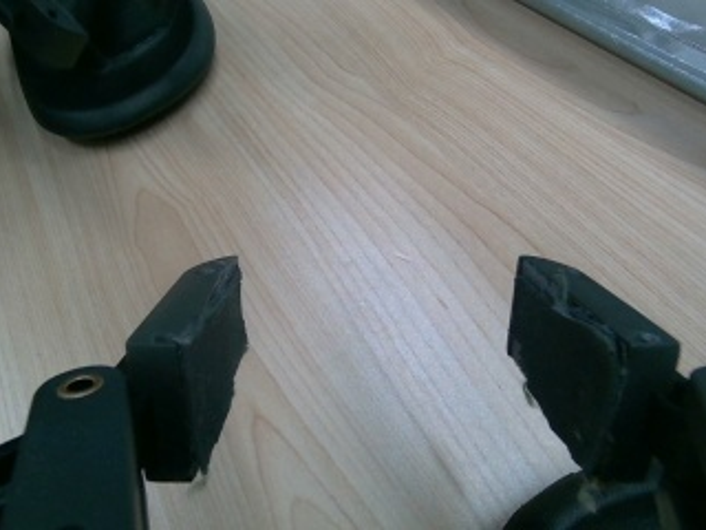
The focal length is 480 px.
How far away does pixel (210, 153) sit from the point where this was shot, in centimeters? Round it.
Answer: Its depth is about 24 cm.
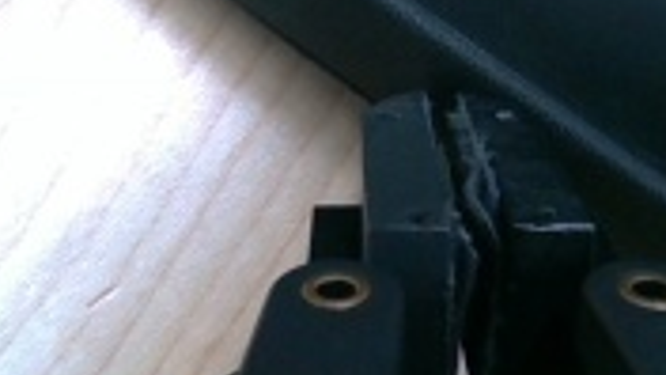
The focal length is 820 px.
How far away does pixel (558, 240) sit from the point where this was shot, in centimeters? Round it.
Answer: Its depth is about 7 cm.
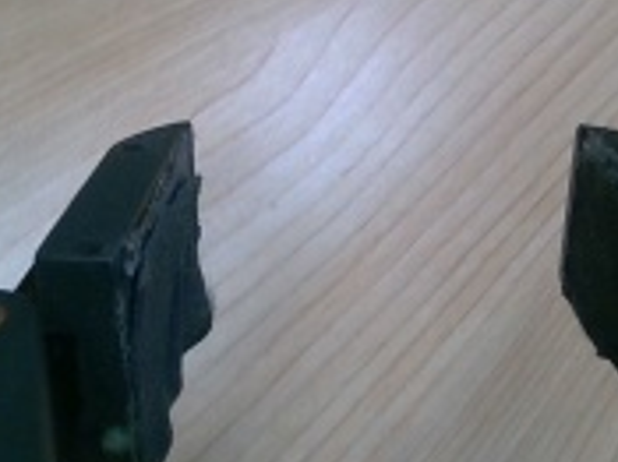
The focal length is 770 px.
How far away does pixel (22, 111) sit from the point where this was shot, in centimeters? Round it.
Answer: Its depth is about 16 cm.
